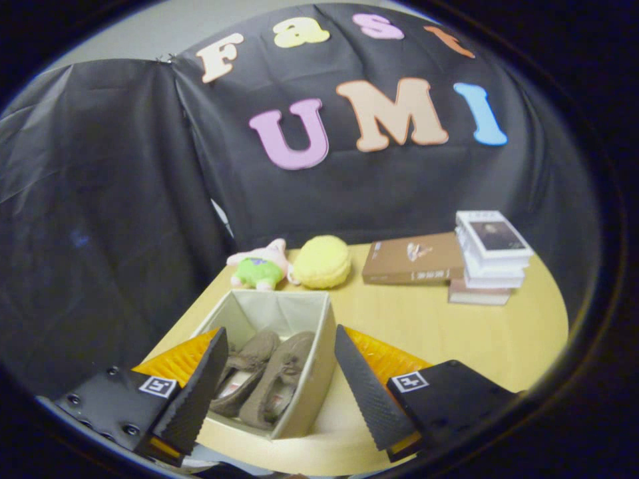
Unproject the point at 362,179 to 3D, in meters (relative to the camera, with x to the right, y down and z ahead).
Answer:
(0.172, -0.266, 0.810)

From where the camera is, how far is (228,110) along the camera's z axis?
74.3 centimetres

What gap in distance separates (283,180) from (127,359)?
99.2 centimetres

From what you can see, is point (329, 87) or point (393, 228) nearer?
point (329, 87)

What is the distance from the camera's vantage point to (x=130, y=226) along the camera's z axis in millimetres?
509

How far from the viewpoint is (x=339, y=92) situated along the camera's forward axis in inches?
24.71

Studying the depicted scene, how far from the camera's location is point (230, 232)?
3.378 ft

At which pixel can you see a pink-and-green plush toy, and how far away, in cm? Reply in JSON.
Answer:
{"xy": [259, 266], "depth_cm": 58.8}

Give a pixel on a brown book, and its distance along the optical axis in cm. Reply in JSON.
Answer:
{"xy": [413, 258], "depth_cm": 53.9}

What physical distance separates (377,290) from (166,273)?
2.303ft

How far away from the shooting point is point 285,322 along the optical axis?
1.256 ft

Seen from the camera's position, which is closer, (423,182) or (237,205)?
(423,182)

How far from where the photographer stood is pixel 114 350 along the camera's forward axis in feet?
1.12

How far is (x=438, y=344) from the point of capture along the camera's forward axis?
0.34 meters

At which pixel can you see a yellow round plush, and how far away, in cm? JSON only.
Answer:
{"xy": [322, 263], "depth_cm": 55.3}

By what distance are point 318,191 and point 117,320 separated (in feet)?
3.03

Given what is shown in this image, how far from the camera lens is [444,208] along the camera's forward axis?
769mm

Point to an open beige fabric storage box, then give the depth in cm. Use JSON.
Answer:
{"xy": [318, 372], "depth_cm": 24.0}

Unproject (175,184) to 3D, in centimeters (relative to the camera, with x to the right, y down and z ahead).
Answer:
(-56.5, -26.4, 71.3)

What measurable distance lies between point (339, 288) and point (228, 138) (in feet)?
2.78

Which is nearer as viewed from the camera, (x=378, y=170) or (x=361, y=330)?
(x=361, y=330)
